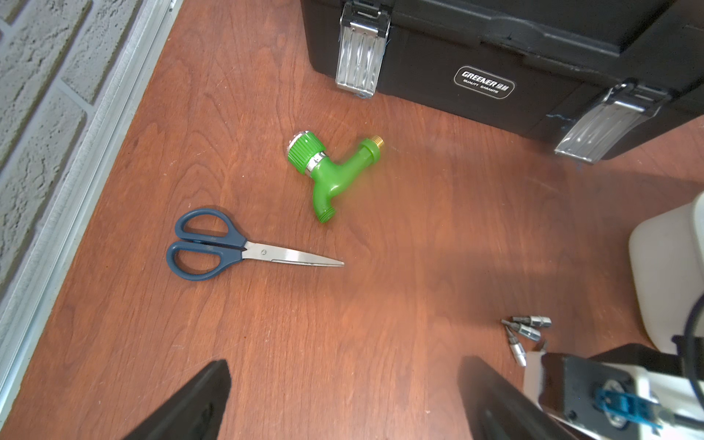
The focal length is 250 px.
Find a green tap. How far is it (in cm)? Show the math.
Position in the image: (330, 172)
Edges: (295, 135), (352, 182)
Apparent span = sqrt((352 - 295)**2 + (182 - 135)**2) = 74 px
Actual span ~ 7.1 cm
Distance from the camera = focal length * actual span / apparent span = 250 * 7.1 / 74 = 24.0 cm
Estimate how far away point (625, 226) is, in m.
0.28
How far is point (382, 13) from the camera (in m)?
0.22
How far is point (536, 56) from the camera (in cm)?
21.3
